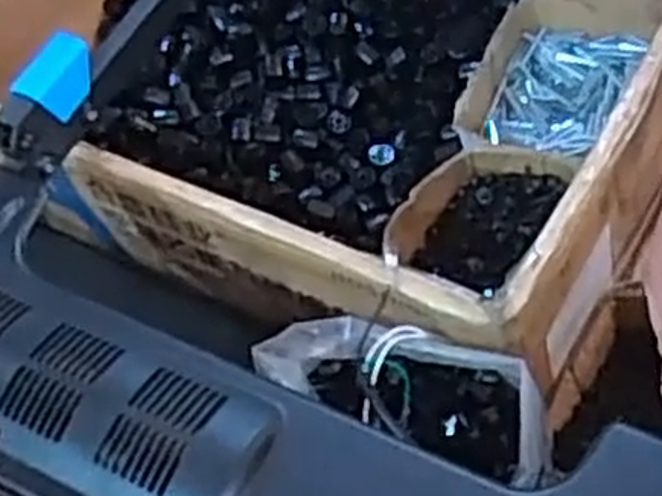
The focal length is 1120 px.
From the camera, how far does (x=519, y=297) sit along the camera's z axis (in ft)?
2.175

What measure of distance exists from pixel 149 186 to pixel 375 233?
18.6cm

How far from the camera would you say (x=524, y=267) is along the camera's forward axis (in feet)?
2.212

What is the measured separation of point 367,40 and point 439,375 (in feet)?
1.221

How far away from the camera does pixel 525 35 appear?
922 mm

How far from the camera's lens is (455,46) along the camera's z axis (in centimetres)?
92.0

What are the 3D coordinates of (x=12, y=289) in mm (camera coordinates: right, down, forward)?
(-183, 24, 672)

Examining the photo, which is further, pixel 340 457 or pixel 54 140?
pixel 54 140

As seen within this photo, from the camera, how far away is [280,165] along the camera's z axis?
905 mm

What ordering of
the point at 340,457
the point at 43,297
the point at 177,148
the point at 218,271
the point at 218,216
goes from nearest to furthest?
1. the point at 340,457
2. the point at 43,297
3. the point at 218,216
4. the point at 218,271
5. the point at 177,148

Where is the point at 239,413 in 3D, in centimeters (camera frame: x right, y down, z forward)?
(-4.7, 8.7, 59.8)

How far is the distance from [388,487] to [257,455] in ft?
0.240

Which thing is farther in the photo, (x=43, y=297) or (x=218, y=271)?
(x=218, y=271)

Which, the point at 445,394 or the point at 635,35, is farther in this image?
the point at 635,35

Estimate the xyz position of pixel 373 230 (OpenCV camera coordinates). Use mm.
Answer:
(33, -14, 867)

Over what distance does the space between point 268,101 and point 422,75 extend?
133 millimetres

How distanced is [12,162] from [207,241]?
0.136m

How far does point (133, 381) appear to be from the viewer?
0.619 m

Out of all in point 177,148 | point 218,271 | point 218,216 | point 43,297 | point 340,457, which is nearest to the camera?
point 340,457

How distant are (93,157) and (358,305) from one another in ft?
0.712

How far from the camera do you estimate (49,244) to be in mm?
965

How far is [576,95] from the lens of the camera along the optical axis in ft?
2.956

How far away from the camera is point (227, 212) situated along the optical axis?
748 mm
